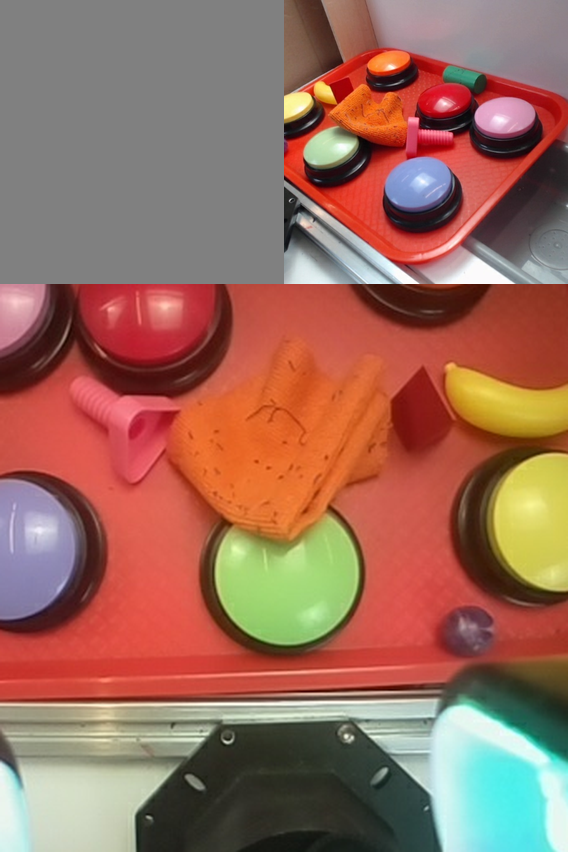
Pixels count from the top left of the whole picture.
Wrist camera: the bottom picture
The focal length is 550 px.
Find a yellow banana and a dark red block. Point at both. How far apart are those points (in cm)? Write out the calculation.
Yellow banana: at (522, 405), depth ≈ 28.3 cm
Dark red block: at (421, 410), depth ≈ 26.7 cm
Offset in the image plane ≈ 6.1 cm
Depth offset = 28.3 - 26.7 = 1.6 cm
Straight-line distance = √(offset in the image plane² + depth offset²) = √(6.1² + 1.6²) = 6.3 cm
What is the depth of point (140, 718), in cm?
29.0
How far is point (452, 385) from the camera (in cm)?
29.0
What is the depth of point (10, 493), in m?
0.27
